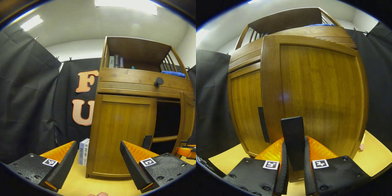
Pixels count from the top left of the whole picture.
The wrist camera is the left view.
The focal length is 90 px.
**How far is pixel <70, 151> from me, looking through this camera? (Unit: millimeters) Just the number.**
100

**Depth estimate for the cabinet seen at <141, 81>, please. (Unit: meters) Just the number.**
0.359

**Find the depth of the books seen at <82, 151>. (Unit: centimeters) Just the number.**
51.9

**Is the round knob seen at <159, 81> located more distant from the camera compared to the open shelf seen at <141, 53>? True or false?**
False.

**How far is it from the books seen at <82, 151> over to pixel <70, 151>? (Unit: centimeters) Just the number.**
55.6

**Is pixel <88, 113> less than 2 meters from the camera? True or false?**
True.

